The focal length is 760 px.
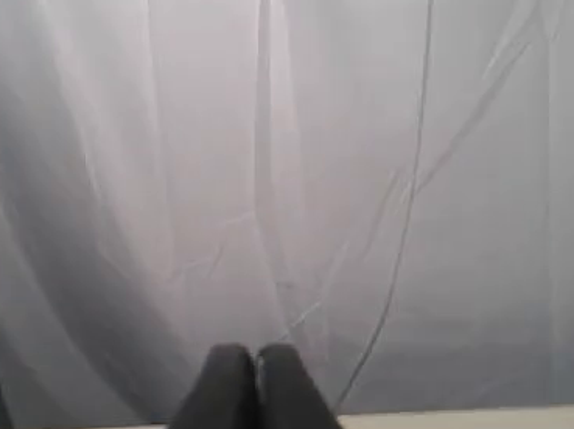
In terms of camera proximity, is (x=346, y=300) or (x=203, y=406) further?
(x=346, y=300)

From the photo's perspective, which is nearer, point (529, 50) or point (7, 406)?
point (529, 50)

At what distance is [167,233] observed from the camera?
2.567ft

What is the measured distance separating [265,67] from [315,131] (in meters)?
0.080

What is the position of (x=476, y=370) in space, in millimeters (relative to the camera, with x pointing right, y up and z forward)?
(202, -167, 839)

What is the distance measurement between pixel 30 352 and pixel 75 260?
0.125 meters

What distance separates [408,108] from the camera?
0.766 m

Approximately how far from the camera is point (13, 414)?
0.847 metres

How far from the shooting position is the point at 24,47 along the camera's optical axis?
72.9cm

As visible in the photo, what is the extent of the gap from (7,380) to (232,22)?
457mm

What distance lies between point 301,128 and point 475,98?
0.175 meters

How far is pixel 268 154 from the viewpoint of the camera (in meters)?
0.767

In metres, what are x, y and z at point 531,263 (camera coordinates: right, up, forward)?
(0.253, -0.051, 0.817)

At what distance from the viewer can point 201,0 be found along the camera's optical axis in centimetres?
72.4

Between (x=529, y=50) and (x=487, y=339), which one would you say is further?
(x=487, y=339)

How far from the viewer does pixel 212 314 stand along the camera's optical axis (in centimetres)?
80.6

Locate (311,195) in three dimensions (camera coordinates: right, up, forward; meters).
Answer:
(0.025, 0.020, 0.780)

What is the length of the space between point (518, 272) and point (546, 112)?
0.551 ft

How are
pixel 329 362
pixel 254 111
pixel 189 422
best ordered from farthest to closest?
pixel 329 362 > pixel 254 111 > pixel 189 422

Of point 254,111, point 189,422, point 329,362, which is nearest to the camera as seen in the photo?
point 189,422

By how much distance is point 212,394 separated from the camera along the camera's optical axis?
0.320ft

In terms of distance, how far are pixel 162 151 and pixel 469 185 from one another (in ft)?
1.027

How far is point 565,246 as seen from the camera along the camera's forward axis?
815 mm
